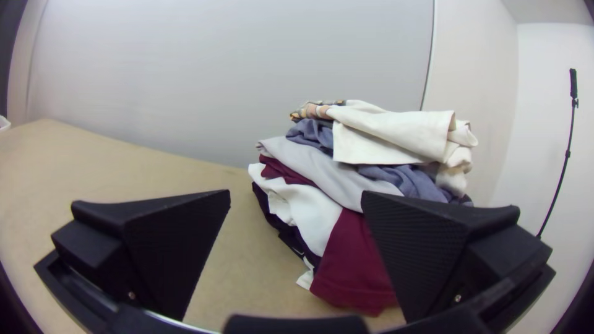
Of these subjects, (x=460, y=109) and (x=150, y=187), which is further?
(x=460, y=109)

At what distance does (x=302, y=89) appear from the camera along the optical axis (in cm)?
59.7

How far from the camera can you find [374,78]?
24.83 inches

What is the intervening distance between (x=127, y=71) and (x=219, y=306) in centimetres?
67.4

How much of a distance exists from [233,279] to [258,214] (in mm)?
161

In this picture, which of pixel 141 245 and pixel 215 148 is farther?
pixel 215 148

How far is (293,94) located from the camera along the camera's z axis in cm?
59.5

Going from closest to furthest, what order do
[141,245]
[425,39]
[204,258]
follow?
[141,245] → [204,258] → [425,39]

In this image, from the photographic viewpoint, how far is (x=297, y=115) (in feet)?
1.186

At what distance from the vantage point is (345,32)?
579 mm

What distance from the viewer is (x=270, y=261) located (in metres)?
0.249

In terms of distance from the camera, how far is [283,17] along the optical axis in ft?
1.760

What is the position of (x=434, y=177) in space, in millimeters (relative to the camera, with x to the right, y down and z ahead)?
(136, 36, 179)

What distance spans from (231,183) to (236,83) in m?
0.278

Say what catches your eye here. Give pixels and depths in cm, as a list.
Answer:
- white shirt (390, 133): 20.1 cm

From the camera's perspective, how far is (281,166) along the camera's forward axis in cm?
28.5

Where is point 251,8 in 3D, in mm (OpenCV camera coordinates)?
(-132, -380, 513)

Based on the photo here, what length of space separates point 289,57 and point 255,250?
496 millimetres
